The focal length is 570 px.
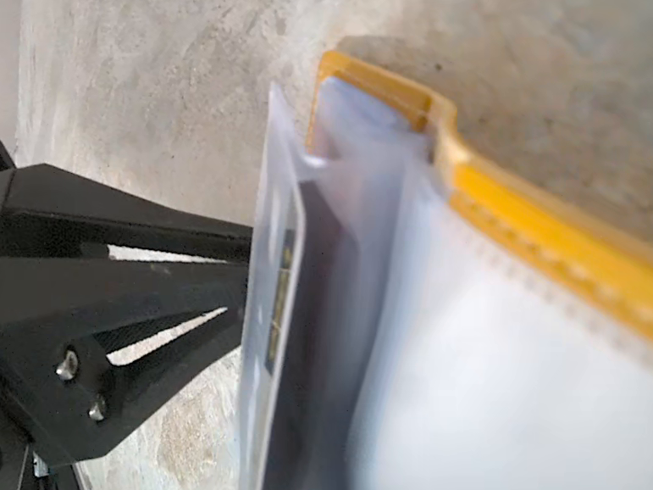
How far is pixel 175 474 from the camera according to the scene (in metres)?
0.252

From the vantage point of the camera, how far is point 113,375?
160 mm

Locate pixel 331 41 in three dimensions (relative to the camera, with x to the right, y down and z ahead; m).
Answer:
(0.000, -0.052, 0.158)

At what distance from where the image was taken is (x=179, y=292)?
0.140 metres

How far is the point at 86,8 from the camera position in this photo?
34.3 cm

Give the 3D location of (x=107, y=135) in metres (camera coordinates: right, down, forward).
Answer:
(-0.129, -0.059, 0.316)

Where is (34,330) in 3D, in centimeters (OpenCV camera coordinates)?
(-6.9, 1.9, 12.5)

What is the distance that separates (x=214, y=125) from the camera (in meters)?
0.213

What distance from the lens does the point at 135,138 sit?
0.923 ft

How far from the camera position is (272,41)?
0.180 meters

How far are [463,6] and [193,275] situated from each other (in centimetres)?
8.5

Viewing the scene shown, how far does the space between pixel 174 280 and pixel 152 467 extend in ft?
0.557

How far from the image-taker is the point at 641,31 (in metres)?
0.099

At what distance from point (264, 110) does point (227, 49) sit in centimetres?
3.5

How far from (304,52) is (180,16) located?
9.4 centimetres

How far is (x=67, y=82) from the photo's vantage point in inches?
15.29
